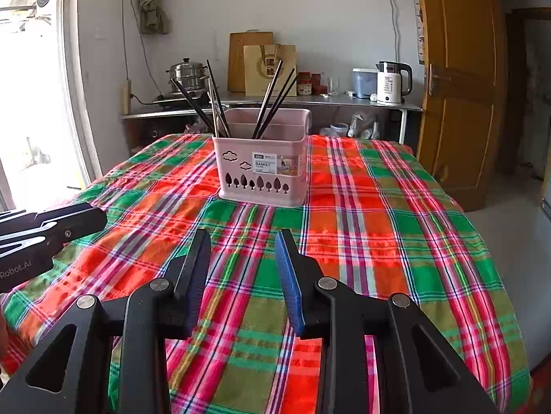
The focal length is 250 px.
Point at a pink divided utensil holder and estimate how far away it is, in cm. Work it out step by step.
Position in the image: (266, 172)
Edge pixels: (216, 154), (306, 158)
Span in pixels = sqrt((306 - 216)^2 + (158 - 154)^2) = 90 px
True span ≈ 14.4 cm
Depth = focal length * true span / span in pixels = 250 * 14.4 / 90 = 40.0 cm
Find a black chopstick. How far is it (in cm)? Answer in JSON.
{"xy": [254, 137], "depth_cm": 38.5}
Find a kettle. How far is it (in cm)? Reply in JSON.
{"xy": [389, 77], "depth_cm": 105.1}
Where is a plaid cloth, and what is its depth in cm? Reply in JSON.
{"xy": [380, 228], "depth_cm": 30.9}
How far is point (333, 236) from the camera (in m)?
0.311
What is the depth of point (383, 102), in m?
1.132
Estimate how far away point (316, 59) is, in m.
1.507
